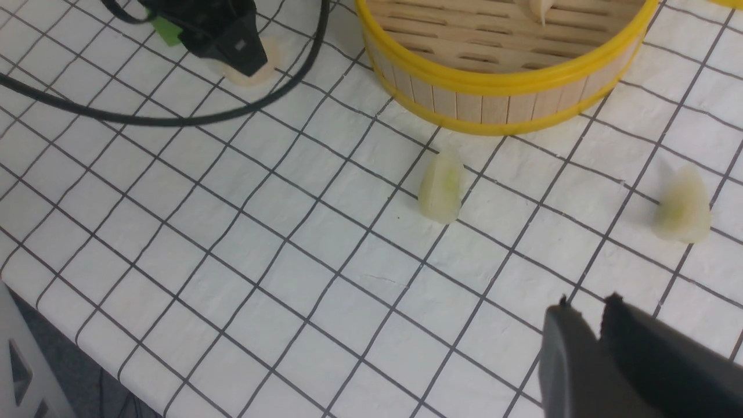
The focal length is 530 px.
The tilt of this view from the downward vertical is 25 degrees.
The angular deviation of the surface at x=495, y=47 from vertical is 87 degrees.
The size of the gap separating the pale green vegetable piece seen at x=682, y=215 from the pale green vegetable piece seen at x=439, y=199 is 126 mm.
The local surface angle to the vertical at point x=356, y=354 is 90 degrees.
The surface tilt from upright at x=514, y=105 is 1 degree.
